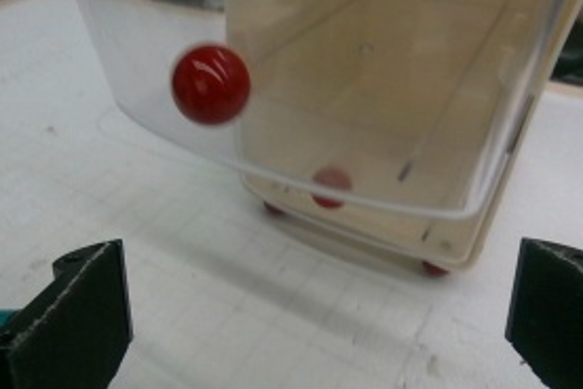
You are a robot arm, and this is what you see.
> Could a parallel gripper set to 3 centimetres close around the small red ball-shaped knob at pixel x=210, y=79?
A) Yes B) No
A
